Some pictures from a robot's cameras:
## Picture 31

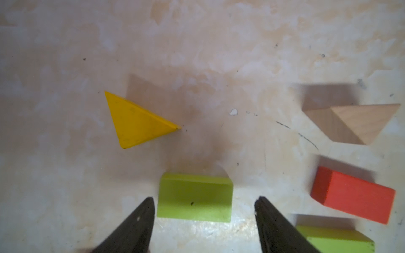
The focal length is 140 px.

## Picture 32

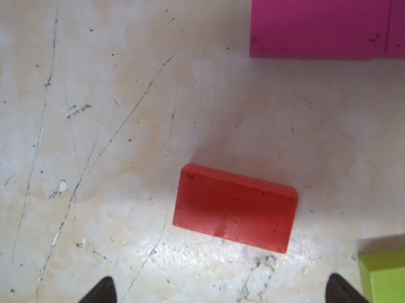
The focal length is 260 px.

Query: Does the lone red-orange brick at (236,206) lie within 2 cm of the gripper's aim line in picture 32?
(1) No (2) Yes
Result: (2) Yes
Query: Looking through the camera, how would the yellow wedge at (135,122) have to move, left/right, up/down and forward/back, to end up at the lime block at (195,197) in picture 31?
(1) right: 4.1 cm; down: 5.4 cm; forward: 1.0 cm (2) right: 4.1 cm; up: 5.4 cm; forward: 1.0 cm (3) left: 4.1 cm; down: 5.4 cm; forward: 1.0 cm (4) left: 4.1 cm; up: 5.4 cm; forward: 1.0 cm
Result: (1) right: 4.1 cm; down: 5.4 cm; forward: 1.0 cm
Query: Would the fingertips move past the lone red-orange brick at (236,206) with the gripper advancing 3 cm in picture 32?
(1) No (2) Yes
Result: (1) No
